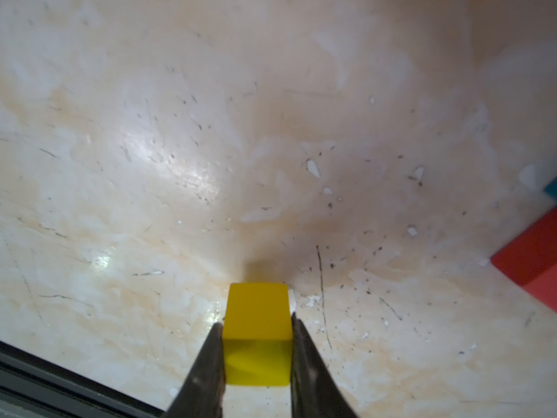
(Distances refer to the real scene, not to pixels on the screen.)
The vector from point column 8, row 252 to point column 518, row 341 has a length of 0.260 m.
Judging by eye, point column 8, row 252 is 0.105 m from the camera.
Comparing point column 359, row 365 with point column 477, row 204, the object at greater depth is point column 359, row 365.
The range from the camera to point column 496, row 46 is 0.077 m.
The camera is separated from point column 518, row 341 by 0.133 m.
